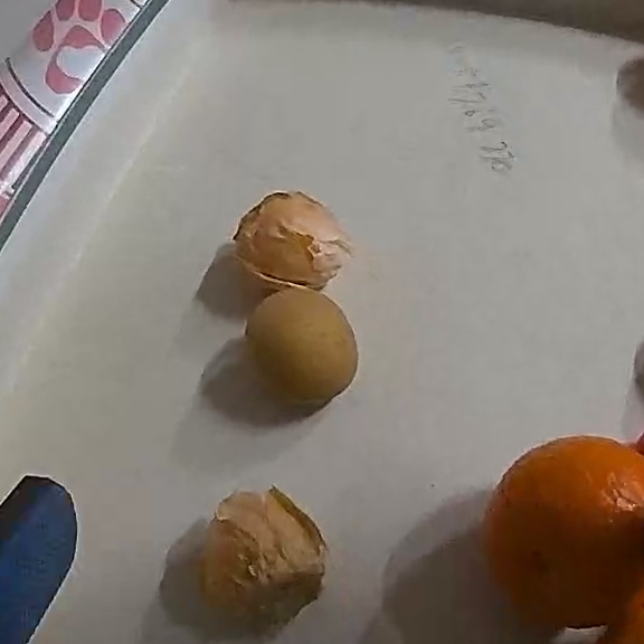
Does a push to the right in the image carry the brown round fruit at (297, 334) away from or toward the orange at (565, 532)?
toward
If I tell someone standing where the camera is to look right of the orange at (565, 532) to find the brown round fruit at (297, 334), is that correct advice?
no
Starting a slow upward pan at the bottom of the picture, which would a viewer see before the other: the brown round fruit at (297, 334) or the orange at (565, 532)?
the orange
